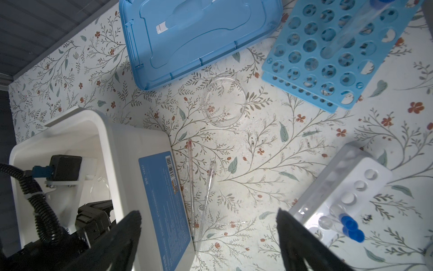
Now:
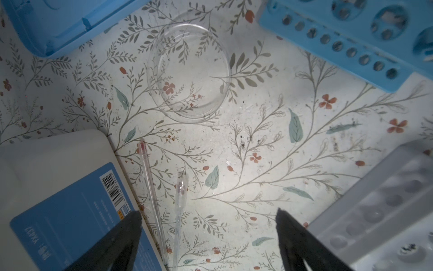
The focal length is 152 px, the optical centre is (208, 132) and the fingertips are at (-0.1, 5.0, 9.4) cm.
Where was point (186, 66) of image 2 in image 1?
[222, 97]
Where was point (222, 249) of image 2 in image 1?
[237, 223]
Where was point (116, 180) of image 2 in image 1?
[171, 162]
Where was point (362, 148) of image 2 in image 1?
[324, 146]
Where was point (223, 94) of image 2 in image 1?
[241, 112]
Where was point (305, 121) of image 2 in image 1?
[289, 129]
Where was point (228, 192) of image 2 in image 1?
[243, 175]
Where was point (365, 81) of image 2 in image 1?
[319, 107]
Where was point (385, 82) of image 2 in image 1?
[328, 108]
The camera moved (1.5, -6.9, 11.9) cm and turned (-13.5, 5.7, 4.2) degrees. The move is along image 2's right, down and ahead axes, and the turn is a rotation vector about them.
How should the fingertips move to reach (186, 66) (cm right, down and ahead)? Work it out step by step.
In image 1: (222, 97)
Lens distortion: small
Without the rotation = (222, 97) rotated by (13.5, -5.7, -4.2) degrees = (203, 56)
Shift in x = 203 - 186 = 17 px
Pixels from centre = 203 - 208 = -5 px
Depth = (focal length * move right - pixels from centre * move ahead) / shift = (152 * 1.5 - (-5) * 11.9) / 17 = (228 - (-59.5)) / 17 = 287.5 / 17 = 16.9 cm
Right of the camera ~ -2.4 cm
Down from the camera ~ -6.9 cm
From the fingertips = (right, down, depth) - fingertips = (-2.4, -6.9, 16.9) - (-0.1, 5.0, 9.4) = (-2.3, -11.9, 7.5) cm
Is that point where the fingertips would close? no
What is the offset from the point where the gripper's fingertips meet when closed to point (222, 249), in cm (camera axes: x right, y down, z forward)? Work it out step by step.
In image 1: (237, 223)
Lens distortion: small
Without the rotation = (237, 223) rotated by (13.5, -5.7, -4.2) degrees = (224, 177)
Shift in y = 177 - 249 = -72 px
Pixels from centre = 177 - 132 = 45 px
Depth = (focal length * move down - pixels from centre * move ahead) / shift = (152 * (-6.9) - 45 * 11.9) / (-72) = (-1048.8 - 535.5) / (-72) = -1584.3 / (-72) = 22.0 cm
Right of the camera ~ 2.0 cm
Down from the camera ~ 15.9 cm
From the fingertips = (right, down, depth) - fingertips = (2.0, 15.9, 22.0) - (-0.1, 5.0, 9.4) = (2.1, 10.9, 12.6) cm
Is that point where the fingertips would close? no
